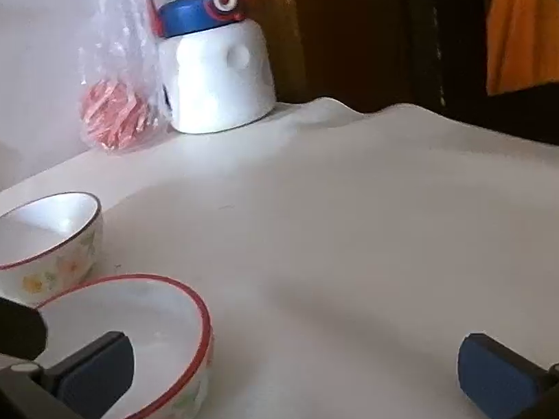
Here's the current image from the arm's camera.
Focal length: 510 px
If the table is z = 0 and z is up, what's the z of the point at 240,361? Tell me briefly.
Relative to the table, the height of the point at 240,361 is 0.0 centimetres.
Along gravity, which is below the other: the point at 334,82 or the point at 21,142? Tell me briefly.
Of the point at 334,82 and the point at 21,142, the point at 334,82 is lower.
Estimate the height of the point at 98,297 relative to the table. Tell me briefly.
Relative to the table, the height of the point at 98,297 is 3.1 centimetres.
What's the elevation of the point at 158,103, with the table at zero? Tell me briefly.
Relative to the table, the height of the point at 158,103 is 4.1 centimetres.
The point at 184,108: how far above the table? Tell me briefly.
Measured up from the table, the point at 184,108 is at 3.1 centimetres.
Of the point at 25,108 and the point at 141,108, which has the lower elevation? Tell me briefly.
Of the point at 25,108 and the point at 141,108, the point at 141,108 is lower.
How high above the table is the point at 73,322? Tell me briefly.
The point at 73,322 is 2.6 centimetres above the table.
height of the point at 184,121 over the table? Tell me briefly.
Relative to the table, the height of the point at 184,121 is 1.7 centimetres.
